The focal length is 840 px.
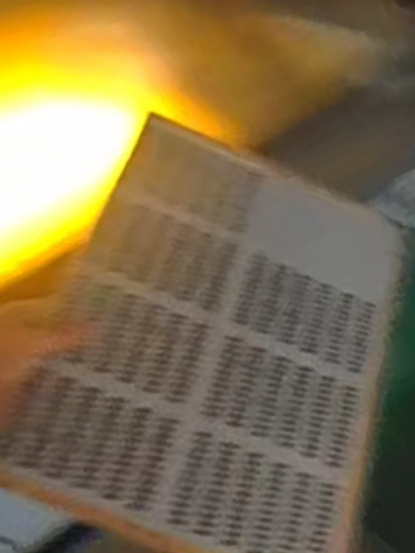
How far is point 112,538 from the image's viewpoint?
4.448 feet

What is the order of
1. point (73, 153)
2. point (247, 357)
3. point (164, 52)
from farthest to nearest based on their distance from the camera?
point (73, 153), point (164, 52), point (247, 357)

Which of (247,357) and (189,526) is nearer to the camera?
(189,526)

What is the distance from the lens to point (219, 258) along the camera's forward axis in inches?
27.19

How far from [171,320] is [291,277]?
0.385 ft

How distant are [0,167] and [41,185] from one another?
75 millimetres

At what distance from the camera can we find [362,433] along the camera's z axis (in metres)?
0.653

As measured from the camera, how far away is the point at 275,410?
25.14 inches

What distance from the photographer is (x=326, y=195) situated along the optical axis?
2.528ft

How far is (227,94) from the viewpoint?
1.276m

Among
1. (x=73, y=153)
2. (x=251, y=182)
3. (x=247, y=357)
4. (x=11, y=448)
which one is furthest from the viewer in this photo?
(x=73, y=153)

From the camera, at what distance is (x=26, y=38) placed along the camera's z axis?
48.71 inches

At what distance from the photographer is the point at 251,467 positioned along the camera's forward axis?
0.610 m

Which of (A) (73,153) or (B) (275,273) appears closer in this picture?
(B) (275,273)

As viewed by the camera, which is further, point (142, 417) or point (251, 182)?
point (251, 182)

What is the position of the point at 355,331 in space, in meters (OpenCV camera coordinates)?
(0.122, 0.045, 0.698)

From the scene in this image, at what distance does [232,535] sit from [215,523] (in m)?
0.015

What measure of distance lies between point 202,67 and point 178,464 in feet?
2.556

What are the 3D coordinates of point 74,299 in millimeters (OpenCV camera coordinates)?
(-101, 18, 635)

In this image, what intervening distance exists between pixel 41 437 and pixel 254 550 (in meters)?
0.168

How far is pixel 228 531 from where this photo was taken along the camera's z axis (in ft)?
1.914

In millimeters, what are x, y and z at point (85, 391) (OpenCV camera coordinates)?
(-89, 83, 606)

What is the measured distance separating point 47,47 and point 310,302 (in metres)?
0.733
